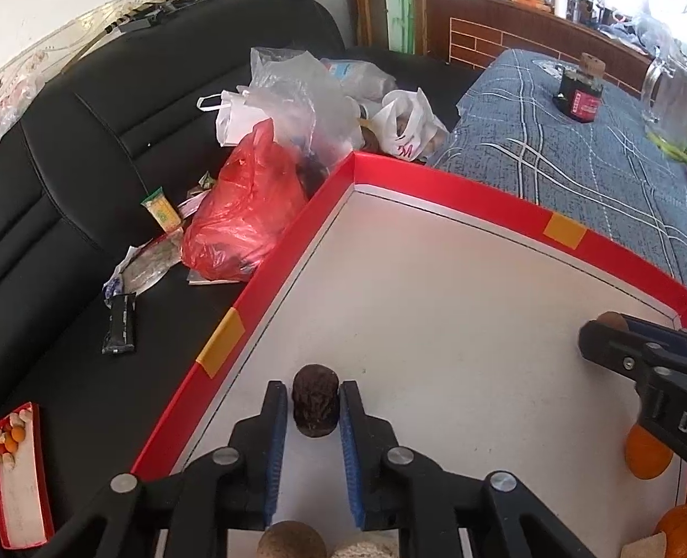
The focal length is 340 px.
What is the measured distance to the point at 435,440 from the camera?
0.12 m

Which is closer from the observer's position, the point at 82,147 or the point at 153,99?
the point at 82,147

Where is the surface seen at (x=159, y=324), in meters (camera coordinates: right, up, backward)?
(-0.333, -0.079, -0.552)

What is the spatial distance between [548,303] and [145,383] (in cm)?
57.2

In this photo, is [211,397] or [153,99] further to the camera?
[153,99]

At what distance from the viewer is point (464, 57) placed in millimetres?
941

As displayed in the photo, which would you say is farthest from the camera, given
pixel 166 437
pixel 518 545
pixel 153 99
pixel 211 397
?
pixel 153 99

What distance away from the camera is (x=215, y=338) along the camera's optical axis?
4.46 inches

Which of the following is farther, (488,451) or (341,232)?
(341,232)

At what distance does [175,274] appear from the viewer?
0.62 m

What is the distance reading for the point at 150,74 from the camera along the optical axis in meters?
0.61

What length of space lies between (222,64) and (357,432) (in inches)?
37.37

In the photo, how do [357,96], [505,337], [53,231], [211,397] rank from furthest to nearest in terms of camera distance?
[357,96], [53,231], [505,337], [211,397]

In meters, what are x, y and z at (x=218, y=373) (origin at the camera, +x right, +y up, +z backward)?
(-0.046, -0.035, -0.118)

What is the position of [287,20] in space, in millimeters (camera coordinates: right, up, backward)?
(-150, 811, -825)

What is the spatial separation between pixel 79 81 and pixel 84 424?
0.73m

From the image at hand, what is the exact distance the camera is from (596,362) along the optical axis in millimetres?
121

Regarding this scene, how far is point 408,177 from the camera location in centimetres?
19.1

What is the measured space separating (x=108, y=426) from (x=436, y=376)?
57.2cm

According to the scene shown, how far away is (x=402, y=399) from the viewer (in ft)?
0.41

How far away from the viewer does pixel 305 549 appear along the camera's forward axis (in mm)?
77

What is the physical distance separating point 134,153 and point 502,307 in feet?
2.61

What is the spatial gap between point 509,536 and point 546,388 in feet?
0.34
